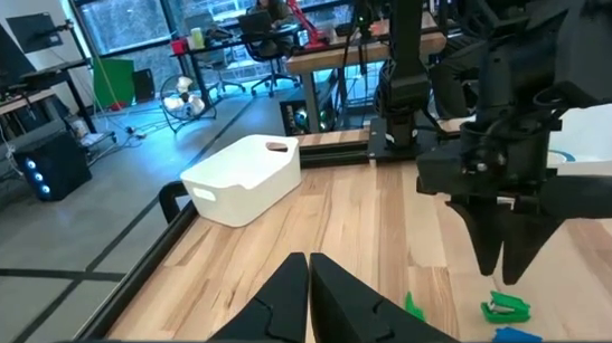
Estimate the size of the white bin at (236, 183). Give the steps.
Actual span ≈ 20.7 cm
Edge pixels: (197, 208), (298, 150)
Span in pixels = √((298 - 197)² + (208 - 150)²) = 116 px
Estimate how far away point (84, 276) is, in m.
2.098
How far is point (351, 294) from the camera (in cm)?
7.7
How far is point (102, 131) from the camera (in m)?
4.591
